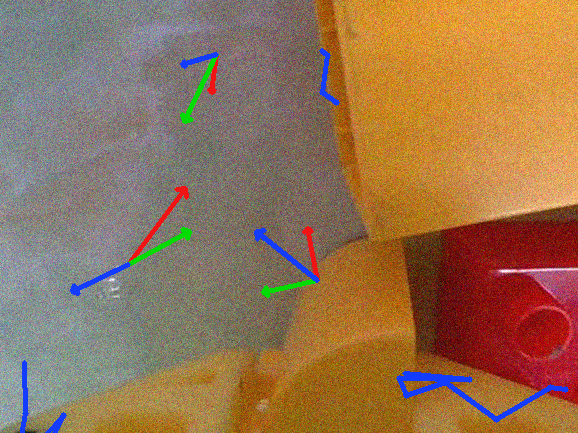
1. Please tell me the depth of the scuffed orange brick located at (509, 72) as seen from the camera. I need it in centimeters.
About 6.0 centimetres from the camera.
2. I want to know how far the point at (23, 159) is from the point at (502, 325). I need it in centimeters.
Just about 7.9 centimetres.
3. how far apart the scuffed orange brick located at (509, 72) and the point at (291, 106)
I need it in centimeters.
About 4.0 centimetres, straight-line.
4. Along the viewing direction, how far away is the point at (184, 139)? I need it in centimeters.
I'd estimate 9.3 centimetres.
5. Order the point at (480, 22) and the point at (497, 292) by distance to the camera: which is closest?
That's the point at (480, 22).
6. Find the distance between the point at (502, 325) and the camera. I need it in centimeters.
About 8.2 centimetres.
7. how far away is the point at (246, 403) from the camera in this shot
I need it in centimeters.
Roughly 8.4 centimetres from the viewpoint.
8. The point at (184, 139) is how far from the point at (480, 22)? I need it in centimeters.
~5.2 centimetres
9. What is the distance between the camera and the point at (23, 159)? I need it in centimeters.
Close to 9.3 centimetres.
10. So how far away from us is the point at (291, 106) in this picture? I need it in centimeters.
Estimated at 9.1 centimetres.
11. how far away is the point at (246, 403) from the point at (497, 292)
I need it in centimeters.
They're about 4.0 centimetres apart.
